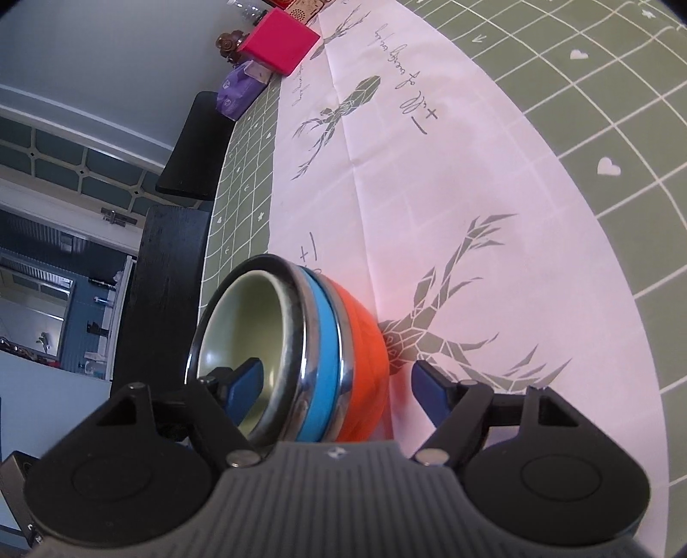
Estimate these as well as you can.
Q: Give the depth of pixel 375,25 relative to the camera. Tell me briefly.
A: Maybe 36.1 cm.
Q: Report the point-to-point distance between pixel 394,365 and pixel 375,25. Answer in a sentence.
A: I get 47.3 cm.
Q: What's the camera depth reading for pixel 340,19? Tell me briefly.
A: Roughly 47.7 cm from the viewpoint.
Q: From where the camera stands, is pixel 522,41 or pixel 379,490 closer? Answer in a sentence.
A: The nearer one is pixel 379,490.
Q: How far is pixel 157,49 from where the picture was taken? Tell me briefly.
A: Close to 71.1 cm.
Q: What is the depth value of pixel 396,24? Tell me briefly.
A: 31.9 cm or so.
